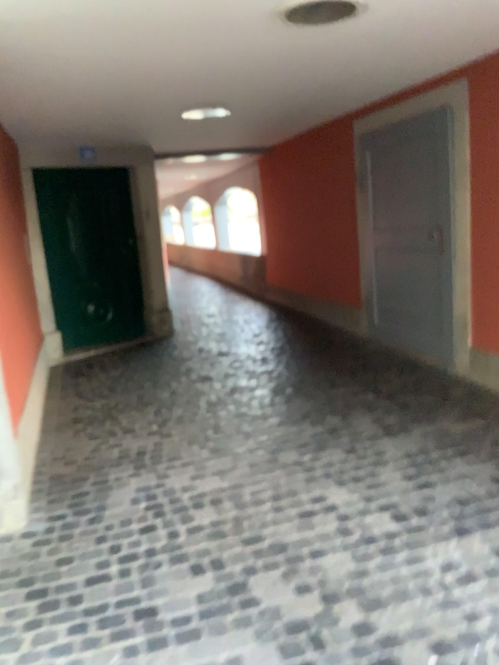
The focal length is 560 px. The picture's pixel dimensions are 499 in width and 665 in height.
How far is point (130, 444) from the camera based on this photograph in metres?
3.41

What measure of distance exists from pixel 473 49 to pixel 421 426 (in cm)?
219

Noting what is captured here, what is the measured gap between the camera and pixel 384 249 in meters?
4.85

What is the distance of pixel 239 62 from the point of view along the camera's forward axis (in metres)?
3.01

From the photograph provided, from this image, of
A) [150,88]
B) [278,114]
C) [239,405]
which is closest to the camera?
[150,88]

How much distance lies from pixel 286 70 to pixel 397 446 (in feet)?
7.37

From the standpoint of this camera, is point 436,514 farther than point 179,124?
No

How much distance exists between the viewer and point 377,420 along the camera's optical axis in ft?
11.6

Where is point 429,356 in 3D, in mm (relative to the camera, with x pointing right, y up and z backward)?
(1445, -246, -4477)

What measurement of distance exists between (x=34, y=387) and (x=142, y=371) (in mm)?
1228

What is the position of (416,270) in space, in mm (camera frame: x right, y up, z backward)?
(1346, 442, -4492)

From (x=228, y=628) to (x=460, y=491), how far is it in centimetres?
135

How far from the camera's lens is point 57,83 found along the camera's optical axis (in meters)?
3.10

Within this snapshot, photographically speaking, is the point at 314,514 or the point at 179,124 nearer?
the point at 314,514

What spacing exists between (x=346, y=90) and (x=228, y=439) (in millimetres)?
2485

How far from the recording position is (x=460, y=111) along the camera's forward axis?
3.74m

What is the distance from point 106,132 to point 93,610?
373 centimetres

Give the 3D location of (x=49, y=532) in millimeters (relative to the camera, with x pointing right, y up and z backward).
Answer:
(-884, -922, -2484)

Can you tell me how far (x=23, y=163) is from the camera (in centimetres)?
472

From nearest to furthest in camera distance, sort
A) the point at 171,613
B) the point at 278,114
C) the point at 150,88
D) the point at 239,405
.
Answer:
the point at 171,613, the point at 150,88, the point at 239,405, the point at 278,114

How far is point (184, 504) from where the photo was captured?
2.67 metres

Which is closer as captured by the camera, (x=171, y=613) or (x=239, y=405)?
(x=171, y=613)

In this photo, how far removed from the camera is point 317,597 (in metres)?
2.00
